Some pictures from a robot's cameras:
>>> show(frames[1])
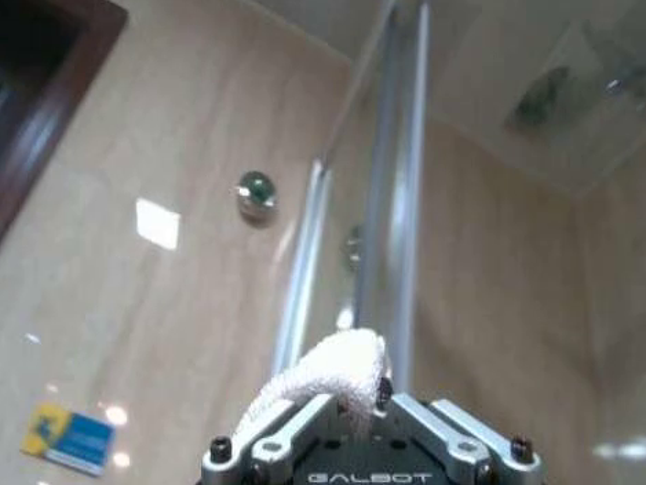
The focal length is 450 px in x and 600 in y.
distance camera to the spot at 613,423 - 108.6 centimetres
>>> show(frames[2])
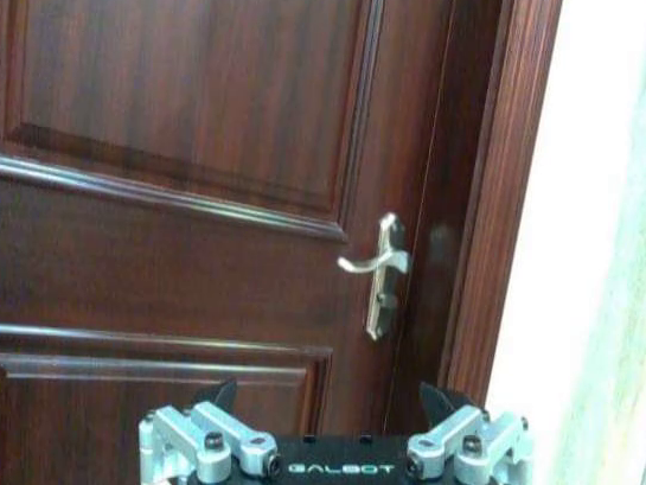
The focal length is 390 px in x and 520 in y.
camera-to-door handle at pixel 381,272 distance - 55.8 centimetres
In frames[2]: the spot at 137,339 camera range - 45.0 centimetres
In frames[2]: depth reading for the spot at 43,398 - 41.8 centimetres
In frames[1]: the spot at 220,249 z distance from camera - 92.7 centimetres
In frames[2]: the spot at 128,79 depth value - 41.9 centimetres
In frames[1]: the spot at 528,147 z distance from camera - 132.4 centimetres
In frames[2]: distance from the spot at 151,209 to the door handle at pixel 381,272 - 31.1 centimetres
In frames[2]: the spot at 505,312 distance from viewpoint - 55.9 centimetres
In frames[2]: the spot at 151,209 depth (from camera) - 44.2 centimetres
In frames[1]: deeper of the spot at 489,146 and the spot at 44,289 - The spot at 489,146
